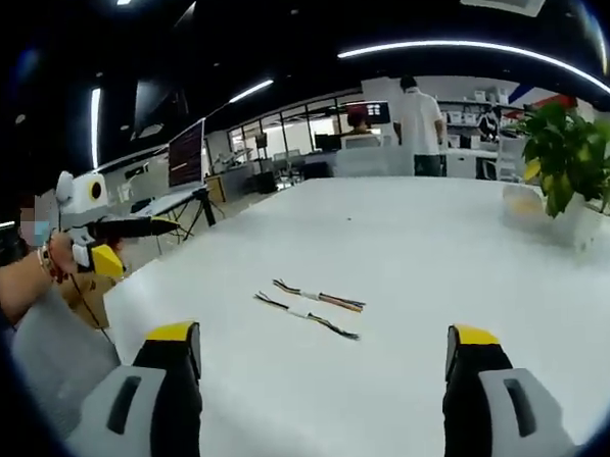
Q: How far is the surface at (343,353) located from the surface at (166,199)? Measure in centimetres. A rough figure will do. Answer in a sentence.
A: I get 80 centimetres.
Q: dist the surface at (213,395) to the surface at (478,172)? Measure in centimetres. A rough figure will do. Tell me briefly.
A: Best guess: 316 centimetres.
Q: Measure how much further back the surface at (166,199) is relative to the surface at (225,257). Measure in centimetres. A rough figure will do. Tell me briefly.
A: About 21 centimetres further away.
